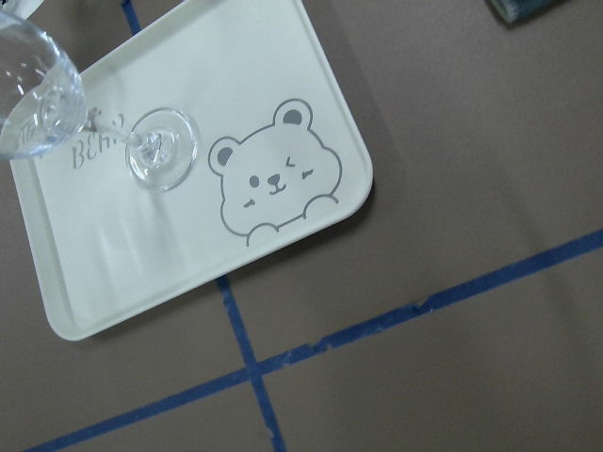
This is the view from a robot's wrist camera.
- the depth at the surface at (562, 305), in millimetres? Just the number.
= 261
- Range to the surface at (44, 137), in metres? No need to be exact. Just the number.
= 0.26
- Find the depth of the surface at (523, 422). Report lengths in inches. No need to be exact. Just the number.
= 10
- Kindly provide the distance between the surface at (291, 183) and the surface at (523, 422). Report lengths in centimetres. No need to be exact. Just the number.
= 22
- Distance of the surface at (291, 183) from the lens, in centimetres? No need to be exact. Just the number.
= 33
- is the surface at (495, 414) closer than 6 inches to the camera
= No
